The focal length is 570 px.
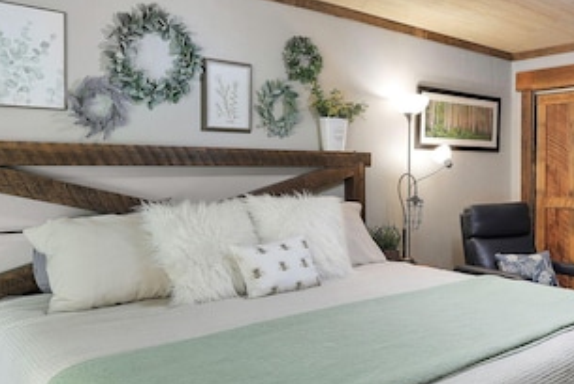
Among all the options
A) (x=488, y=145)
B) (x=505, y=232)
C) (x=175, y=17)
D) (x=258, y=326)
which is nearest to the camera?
(x=258, y=326)

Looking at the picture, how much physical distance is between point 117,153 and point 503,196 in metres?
3.39

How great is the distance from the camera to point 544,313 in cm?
203

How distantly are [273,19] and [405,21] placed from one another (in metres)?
1.07

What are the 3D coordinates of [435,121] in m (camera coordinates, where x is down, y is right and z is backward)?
(-0.56, 1.18, -4.35)

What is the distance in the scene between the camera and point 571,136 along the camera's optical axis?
4.45m

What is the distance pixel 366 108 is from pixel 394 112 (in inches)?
11.7

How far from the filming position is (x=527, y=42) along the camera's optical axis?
4.39 m

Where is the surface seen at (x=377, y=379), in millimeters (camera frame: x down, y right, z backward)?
(487, 241, -1477)

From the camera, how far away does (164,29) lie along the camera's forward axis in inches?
123

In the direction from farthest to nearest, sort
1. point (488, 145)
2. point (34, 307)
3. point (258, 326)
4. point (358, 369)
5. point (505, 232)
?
point (488, 145) → point (505, 232) → point (34, 307) → point (258, 326) → point (358, 369)

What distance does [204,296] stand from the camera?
250cm

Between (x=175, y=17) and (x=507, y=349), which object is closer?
(x=507, y=349)

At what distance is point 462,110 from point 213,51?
2.21 m

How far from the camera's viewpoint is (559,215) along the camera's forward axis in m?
4.59

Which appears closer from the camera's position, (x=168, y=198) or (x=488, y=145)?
(x=168, y=198)

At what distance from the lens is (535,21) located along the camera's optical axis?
3.77 metres

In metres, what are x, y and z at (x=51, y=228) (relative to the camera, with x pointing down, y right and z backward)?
(0.15, -0.94, -2.60)

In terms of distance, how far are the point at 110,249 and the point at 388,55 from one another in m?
2.43

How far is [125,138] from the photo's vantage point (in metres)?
3.09

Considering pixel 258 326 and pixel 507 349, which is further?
pixel 258 326

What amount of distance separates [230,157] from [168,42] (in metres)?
0.68

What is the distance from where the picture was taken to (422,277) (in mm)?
2860
